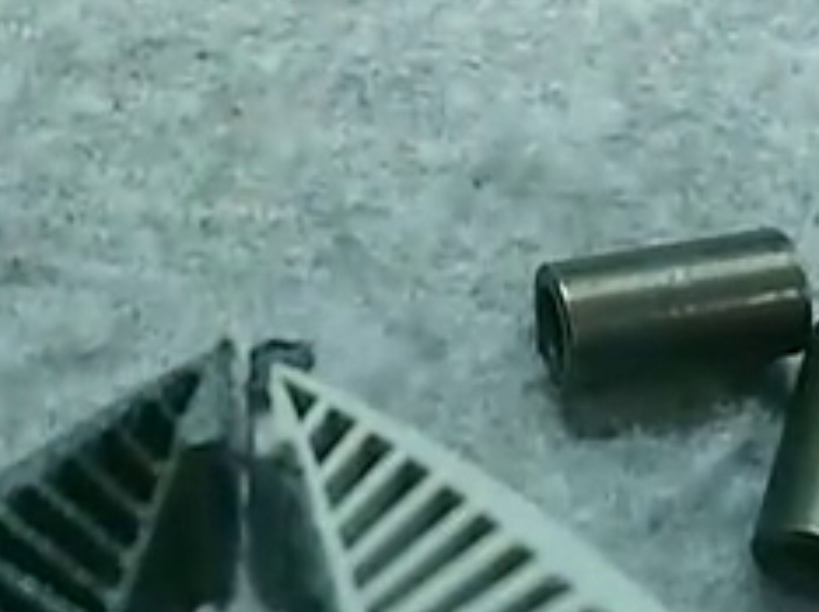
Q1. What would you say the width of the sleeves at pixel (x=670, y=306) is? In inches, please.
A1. About 0.6 in

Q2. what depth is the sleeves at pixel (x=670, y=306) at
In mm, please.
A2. About 211 mm

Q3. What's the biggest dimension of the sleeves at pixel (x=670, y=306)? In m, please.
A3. About 0.037 m

